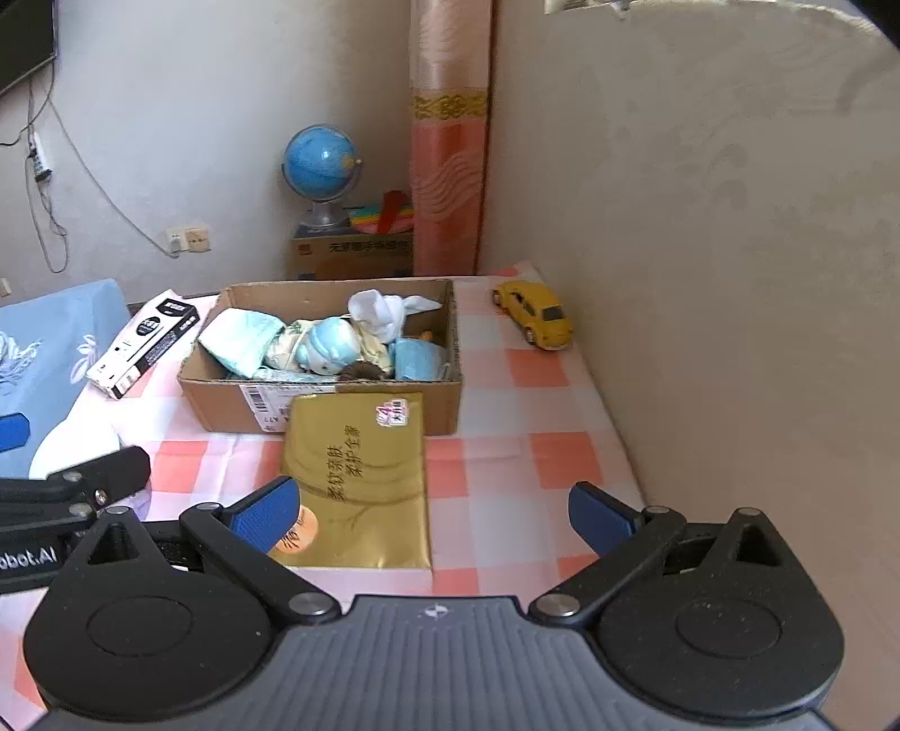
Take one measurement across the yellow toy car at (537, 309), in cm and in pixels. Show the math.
Physical size ~ 5.1 cm
Edges: (519, 326), (555, 295)
Size in pixels = sqrt((555 - 519)**2 + (326 - 295)**2) = 48 px
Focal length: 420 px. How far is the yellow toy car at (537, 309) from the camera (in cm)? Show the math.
Depth = focal length * physical size / size in pixels = 420 * 5.1 / 48 = 44.6 cm
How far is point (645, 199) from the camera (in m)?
0.282
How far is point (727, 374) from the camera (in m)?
0.213
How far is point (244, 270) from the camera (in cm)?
130.5
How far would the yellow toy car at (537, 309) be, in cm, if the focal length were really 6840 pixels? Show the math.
Depth = focal length * physical size / size in pixels = 6840 * 5.1 / 48 = 726.8 cm
